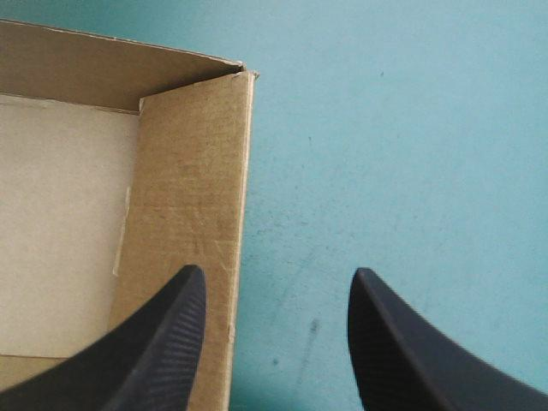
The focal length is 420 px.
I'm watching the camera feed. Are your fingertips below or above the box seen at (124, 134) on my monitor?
Below.
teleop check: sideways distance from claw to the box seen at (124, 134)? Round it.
Left by 11 cm.
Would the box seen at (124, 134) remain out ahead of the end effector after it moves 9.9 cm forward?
Yes.
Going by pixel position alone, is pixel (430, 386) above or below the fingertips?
Below.
